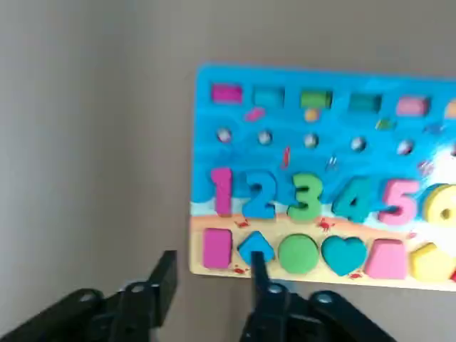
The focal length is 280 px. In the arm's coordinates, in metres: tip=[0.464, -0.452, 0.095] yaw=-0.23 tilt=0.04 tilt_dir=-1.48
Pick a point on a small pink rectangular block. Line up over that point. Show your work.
Small pink rectangular block: at (217, 241)
Going straight down, the gripper lands at: (219, 217)
Gap right in the picture ≈ -0.002 m
Gap up in the picture ≈ -0.019 m
Picture right, in the arm's axes = (cos(yaw), sin(yaw)) = (cos(-0.23), sin(-0.23)) = (0.974, -0.228)
Picture up, in the arm's axes = (-sin(yaw), cos(yaw)) = (0.228, 0.974)
Move = gap right × picture right + gap up × picture up = -0.002 × (0.974, -0.228) + (-0.019) × (0.228, 0.974) = (-0.006, -0.018) m
Target = tip + move = (0.464, -0.452) + (-0.006, -0.018) = (0.458, -0.470) m
Length of the move = √((-0.006)² + (-0.018)²) = 0.019 m
Lined up before moving (within 0.02 m)? 0.019 < 0.02, so yes
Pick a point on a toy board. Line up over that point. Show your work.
Toy board: at (323, 172)
Going straight down, the gripper lands at: (219, 217)
Gap right in the picture ≈ 0.086 m
Gap up in the picture ≈ 0.041 m
Picture right, in the arm's axes = (cos(yaw), sin(yaw)) = (cos(-0.23), sin(-0.23)) = (0.974, -0.228)
Picture up, in the arm's axes = (-sin(yaw), cos(yaw)) = (0.228, 0.974)
Move = gap right × picture right + gap up × picture up = 0.086 × (0.974, -0.228) + 0.041 × (0.228, 0.974) = (0.093, 0.020) m
Target = tip + move = (0.464, -0.452) + (0.093, 0.020) = (0.557, -0.432) m
Length of the move = √(0.093² + 0.020²) = 0.095 m
Lined up before moving (within 0.02 m)? 0.095 ≥ 0.02, so no
